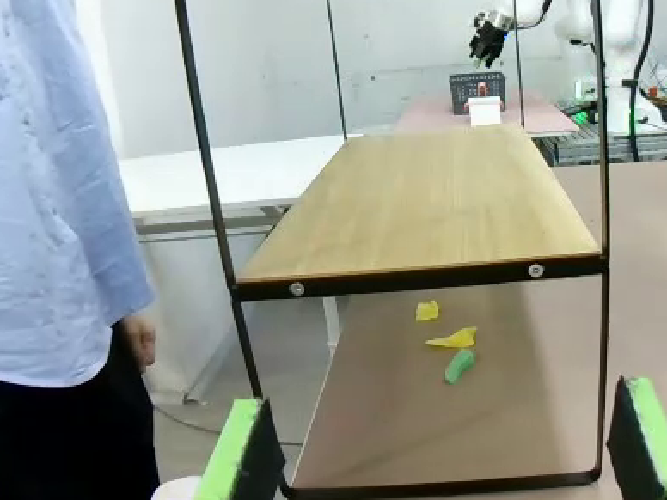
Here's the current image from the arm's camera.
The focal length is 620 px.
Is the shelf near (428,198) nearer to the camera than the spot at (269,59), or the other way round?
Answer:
The shelf near (428,198)
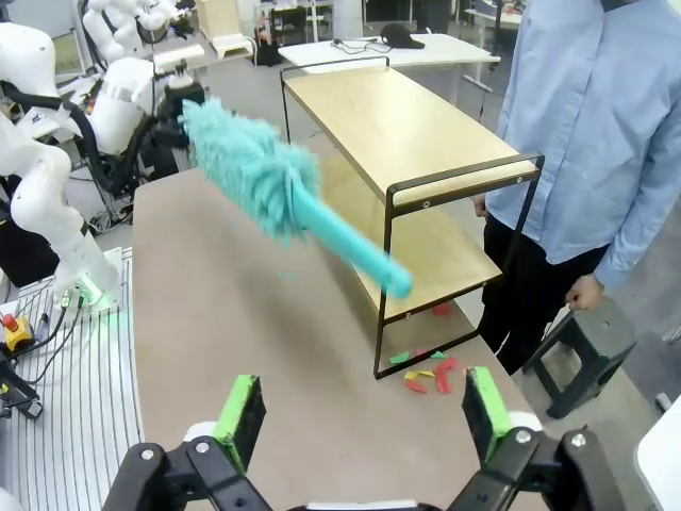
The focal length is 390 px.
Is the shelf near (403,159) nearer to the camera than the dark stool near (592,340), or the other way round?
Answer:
The shelf
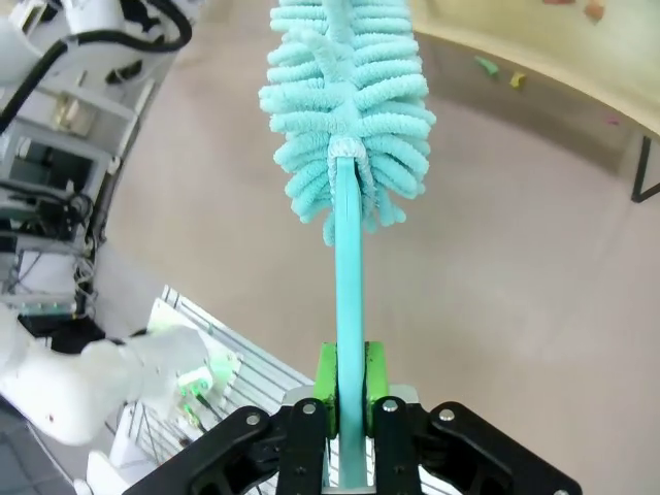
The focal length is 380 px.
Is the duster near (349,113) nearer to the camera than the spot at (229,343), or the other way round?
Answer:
The duster near (349,113)
